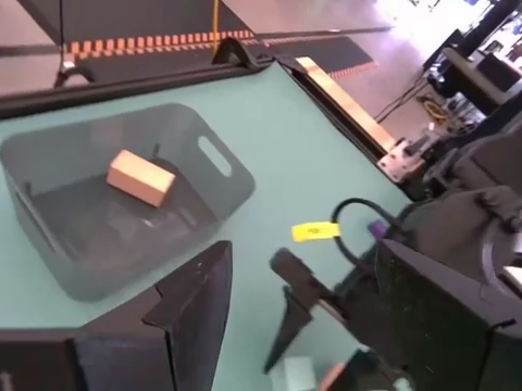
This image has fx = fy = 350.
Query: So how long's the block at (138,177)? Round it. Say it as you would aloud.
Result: Six centimetres.
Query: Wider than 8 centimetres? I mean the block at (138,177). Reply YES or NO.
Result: NO.
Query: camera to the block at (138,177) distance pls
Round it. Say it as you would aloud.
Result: Thirty-seven centimetres.
